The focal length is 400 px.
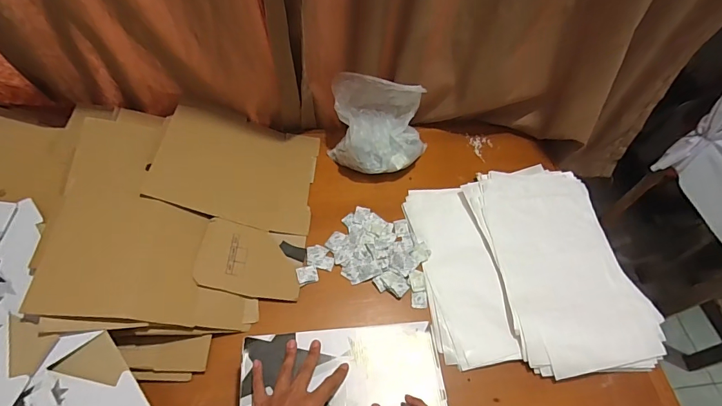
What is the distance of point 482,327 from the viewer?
714 millimetres

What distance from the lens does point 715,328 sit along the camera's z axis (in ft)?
4.625

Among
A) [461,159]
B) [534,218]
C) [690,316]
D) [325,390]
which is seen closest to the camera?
[325,390]

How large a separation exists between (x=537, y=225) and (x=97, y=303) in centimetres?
79.5

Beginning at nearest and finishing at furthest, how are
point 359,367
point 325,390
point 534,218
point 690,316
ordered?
point 325,390, point 359,367, point 534,218, point 690,316

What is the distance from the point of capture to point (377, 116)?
0.886 m

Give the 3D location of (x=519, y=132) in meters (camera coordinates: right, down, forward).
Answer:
(0.395, -0.176, 1.001)

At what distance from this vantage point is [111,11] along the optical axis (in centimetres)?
65.6

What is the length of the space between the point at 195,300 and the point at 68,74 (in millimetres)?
526

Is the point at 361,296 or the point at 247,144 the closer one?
the point at 361,296

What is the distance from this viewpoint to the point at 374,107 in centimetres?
89.7

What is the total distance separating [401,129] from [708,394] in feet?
5.120

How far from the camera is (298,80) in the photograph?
2.615ft

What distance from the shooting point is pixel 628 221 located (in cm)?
180.2

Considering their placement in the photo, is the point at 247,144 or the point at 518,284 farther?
the point at 247,144

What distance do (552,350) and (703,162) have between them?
0.631 metres

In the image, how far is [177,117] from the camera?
2.730ft

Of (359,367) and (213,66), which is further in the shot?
(213,66)

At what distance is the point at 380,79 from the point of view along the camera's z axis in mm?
822

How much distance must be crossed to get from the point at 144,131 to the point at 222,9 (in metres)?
0.286

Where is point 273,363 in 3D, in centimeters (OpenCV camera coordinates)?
(-12.4, 22.8, 57.1)

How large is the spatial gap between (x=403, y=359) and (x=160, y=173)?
1.794 feet

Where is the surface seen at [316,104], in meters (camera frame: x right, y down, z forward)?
(-0.103, -0.226, 0.922)
